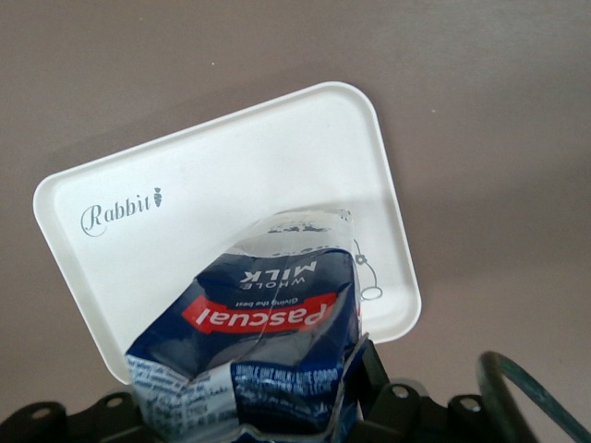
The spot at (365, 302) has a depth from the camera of three hundred twelve millimetres.
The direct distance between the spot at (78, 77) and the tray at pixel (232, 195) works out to one hundred fifty-nine millimetres.
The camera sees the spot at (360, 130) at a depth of two hundred seventy-six millimetres.
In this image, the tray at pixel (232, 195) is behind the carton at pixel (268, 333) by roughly one hundred eighty-nine millimetres.
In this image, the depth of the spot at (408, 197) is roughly two hundred eighty-nine millimetres.
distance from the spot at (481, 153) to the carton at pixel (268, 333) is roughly two hundred thirty-nine millimetres
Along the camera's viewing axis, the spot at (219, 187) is three hundred one millimetres out.
